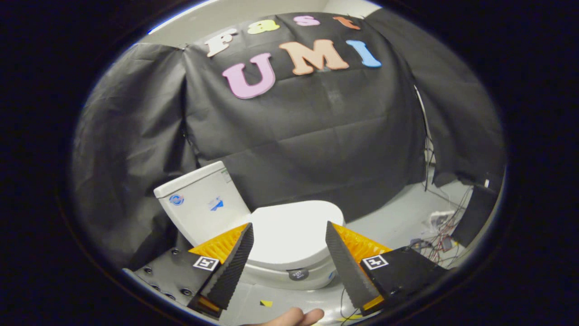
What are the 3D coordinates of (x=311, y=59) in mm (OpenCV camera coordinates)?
(98, -679, 589)

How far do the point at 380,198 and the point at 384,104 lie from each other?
26.10 inches

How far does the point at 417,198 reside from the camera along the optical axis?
746mm

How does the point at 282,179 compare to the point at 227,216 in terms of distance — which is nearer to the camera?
the point at 227,216

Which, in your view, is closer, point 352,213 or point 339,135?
point 339,135

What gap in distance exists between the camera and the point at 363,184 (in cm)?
79.3

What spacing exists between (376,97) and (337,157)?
47.0 centimetres

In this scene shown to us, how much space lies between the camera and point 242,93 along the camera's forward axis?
2.286 feet

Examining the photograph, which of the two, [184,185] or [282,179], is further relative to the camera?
[282,179]

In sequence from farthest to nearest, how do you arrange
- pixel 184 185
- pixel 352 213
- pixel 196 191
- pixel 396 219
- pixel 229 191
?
1. pixel 352 213
2. pixel 396 219
3. pixel 229 191
4. pixel 196 191
5. pixel 184 185

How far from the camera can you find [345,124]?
71.0 centimetres

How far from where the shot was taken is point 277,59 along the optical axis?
0.60 metres

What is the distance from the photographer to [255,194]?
847 mm

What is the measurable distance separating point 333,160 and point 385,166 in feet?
1.11

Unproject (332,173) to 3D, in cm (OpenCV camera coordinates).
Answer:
(21.1, 2.9, 78.4)

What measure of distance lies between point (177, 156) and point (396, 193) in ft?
4.56

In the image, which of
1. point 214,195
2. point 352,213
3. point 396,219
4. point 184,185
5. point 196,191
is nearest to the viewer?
point 184,185

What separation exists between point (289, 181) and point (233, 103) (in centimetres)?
60.4

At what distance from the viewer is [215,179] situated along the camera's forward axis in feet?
1.84

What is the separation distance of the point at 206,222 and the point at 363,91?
40.21 inches

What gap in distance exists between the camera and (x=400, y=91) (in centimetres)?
61.1

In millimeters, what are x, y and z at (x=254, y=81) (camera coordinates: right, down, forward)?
(-216, -554, 667)

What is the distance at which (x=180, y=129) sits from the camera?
26.75 inches
